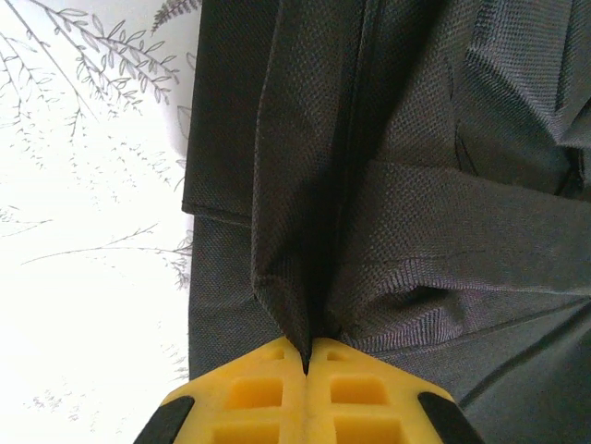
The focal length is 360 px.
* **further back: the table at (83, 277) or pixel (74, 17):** the table at (83, 277)
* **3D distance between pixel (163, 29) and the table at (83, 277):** 11.7 cm
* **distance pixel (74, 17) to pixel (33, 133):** 4.8 cm
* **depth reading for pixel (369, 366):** 7.3 cm
